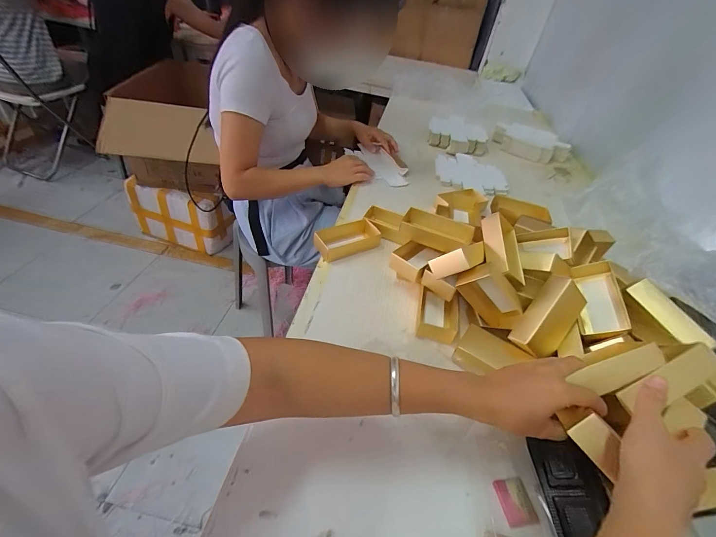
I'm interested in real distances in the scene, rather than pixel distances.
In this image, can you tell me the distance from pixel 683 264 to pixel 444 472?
0.421 metres

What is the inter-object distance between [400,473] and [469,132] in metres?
1.143

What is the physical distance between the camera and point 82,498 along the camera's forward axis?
191mm

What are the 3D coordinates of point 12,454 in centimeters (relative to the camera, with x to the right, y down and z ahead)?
(-17.0, 9.1, 16.0)

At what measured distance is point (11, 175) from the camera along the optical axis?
1864 millimetres

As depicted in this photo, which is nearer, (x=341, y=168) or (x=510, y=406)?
(x=510, y=406)

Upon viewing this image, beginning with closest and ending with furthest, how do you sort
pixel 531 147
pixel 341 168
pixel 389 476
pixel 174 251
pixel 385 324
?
pixel 389 476
pixel 385 324
pixel 341 168
pixel 531 147
pixel 174 251

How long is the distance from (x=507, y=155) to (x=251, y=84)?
0.795 m

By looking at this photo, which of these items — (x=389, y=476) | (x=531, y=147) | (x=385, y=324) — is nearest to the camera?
(x=389, y=476)

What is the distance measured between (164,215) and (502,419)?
165.0 cm

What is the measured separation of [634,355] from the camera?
1.121 feet

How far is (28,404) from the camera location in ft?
0.539

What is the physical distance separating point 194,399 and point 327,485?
0.184 m

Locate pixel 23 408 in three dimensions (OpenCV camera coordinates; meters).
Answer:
(-0.166, 0.070, 0.162)

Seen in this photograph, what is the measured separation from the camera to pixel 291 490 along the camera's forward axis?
32.7 centimetres

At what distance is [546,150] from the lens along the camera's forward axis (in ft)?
3.512

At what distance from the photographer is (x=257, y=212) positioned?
883 millimetres

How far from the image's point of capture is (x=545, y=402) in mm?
309

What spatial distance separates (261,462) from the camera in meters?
0.342

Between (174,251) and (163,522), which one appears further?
(174,251)

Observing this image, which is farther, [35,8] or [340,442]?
[35,8]

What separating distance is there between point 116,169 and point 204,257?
970 millimetres

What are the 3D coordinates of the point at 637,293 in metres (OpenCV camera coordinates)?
(0.409, 0.036, 0.476)
